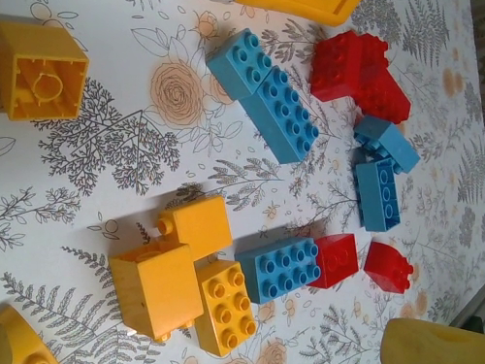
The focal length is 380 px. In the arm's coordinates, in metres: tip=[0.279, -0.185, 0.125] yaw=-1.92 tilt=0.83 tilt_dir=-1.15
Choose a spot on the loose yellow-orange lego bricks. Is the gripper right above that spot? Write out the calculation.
Loose yellow-orange lego bricks: pixel (187, 276)
Going straight down, the gripper lands at: (53, 290)
Error right in the picture ≈ 0.057 m
Error up in the picture ≈ 0.005 m
Picture right, in the arm's axes = (cos(yaw), sin(yaw)) = (cos(-1.92), sin(-1.92)) = (-0.342, -0.940)
Picture up, in the arm's axes = (-sin(yaw), cos(yaw)) = (0.940, -0.342)
Move = error right × picture right + error up × picture up = 0.057 × (-0.342, -0.940) + 0.005 × (0.940, -0.342) = (-0.015, -0.055) m
Target = tip + move = (0.279, -0.185) + (-0.015, -0.055) = (0.264, -0.240) m
Length of the move = √((-0.015)² + (-0.055)²) = 0.057 m
Lined up (within 0.02 m)? 0.057 ≥ 0.02, so no
